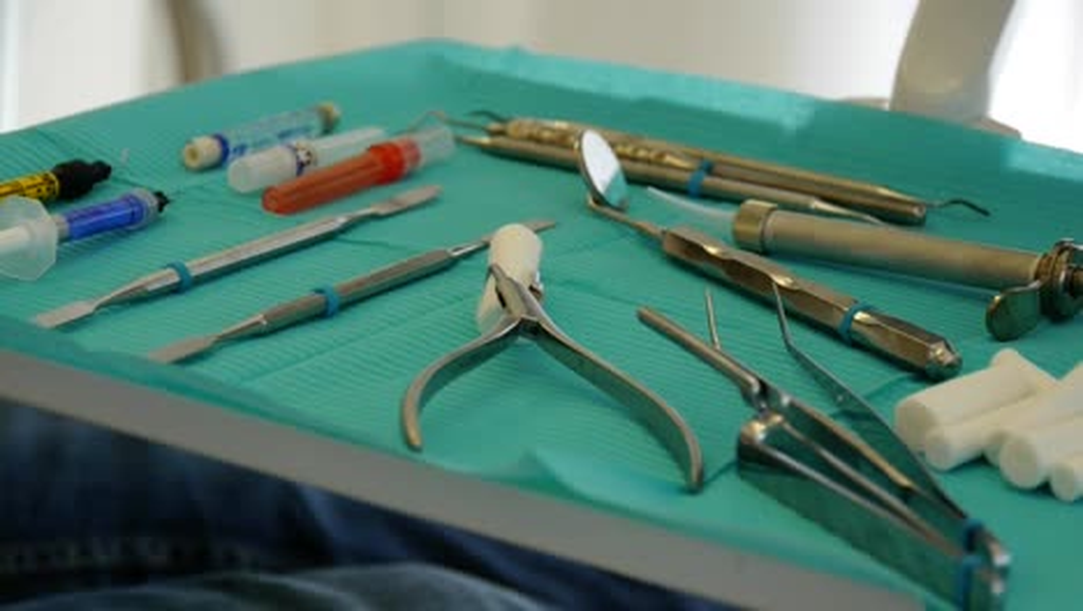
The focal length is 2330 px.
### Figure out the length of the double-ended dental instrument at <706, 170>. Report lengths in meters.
roughly 0.160m

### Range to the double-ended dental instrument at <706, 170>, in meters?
roughly 0.701m

